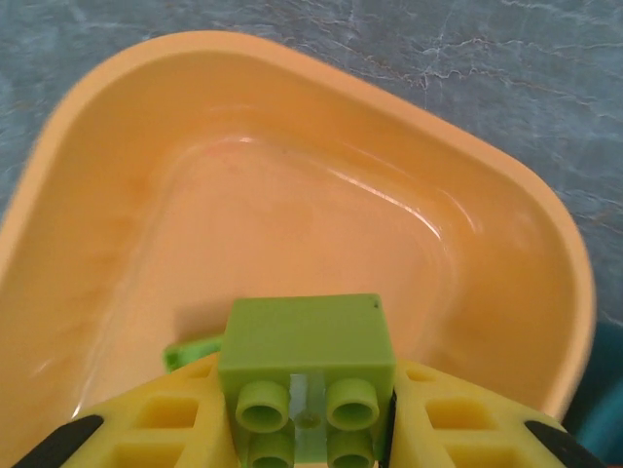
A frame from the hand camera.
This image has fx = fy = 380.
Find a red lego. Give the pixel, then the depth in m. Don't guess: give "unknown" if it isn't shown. unknown
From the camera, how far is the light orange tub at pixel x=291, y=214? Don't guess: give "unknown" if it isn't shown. 0.165 meters
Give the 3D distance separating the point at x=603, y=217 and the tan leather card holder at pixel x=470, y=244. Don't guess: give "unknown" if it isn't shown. unknown
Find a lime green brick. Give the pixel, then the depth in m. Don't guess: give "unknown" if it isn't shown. x=307, y=343, 0.069 meters
